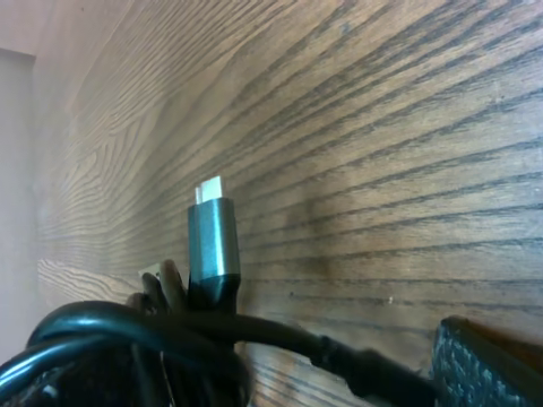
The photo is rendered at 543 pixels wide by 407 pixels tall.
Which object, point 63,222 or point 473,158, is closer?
point 473,158

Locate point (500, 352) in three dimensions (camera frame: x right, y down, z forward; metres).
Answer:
(0.047, 0.030, 0.071)

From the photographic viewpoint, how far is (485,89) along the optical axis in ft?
0.276

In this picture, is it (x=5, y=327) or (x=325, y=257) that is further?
(x=5, y=327)

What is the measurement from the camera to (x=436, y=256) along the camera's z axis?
96 millimetres

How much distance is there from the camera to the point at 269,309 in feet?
0.509

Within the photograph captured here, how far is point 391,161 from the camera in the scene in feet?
0.347

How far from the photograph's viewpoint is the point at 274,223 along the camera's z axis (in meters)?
0.151

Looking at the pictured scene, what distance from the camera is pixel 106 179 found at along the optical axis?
347mm

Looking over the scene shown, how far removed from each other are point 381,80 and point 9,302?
84.1 cm

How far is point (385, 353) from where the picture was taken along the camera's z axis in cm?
11.0

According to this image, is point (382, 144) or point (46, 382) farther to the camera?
point (382, 144)

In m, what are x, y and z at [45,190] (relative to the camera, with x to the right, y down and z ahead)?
(-0.374, -0.022, 0.635)

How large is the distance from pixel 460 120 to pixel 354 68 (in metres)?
0.041

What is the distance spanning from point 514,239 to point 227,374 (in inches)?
2.93

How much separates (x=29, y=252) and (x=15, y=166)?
0.168 m

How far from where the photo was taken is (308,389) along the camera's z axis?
0.451ft

